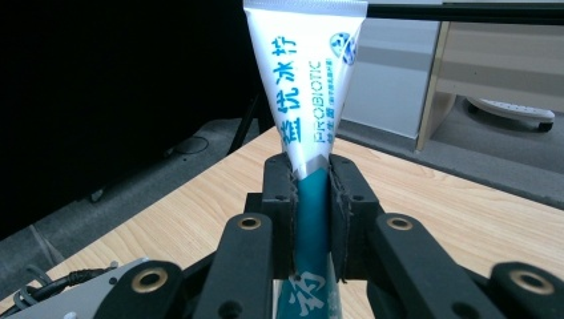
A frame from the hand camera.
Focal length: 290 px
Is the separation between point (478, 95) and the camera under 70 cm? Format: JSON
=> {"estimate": false}
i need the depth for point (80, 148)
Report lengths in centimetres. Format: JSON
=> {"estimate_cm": 122.4}
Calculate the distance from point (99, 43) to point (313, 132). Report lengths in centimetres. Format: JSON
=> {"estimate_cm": 134.2}
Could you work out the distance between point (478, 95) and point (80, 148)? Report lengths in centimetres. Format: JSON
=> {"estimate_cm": 169.5}
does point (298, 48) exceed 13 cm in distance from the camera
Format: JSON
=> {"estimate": false}
